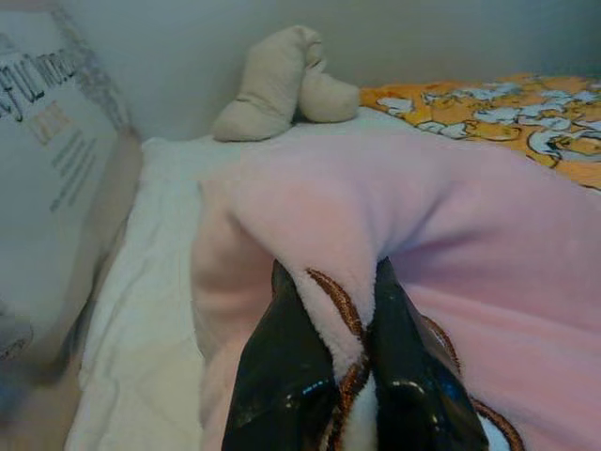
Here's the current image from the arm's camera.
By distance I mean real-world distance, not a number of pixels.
The Euclidean distance from pixel [509, 419] to pixel [30, 303] measures 438 mm.
From the look of it, pixel [509, 419] is 82 mm from the camera.
Of pixel [238, 132] and pixel [23, 225], the one farther from the camera is pixel [238, 132].
In camera coordinates, pixel [564, 333] has a depth of 106 mm.
The distance between the lens and pixel [30, 303] is 383 mm.
The 3D distance between pixel [153, 330] and pixel [238, 132] comes to 740 mm.
A string stretched from pixel [23, 225] to pixel [564, 333] would measure 533 mm.
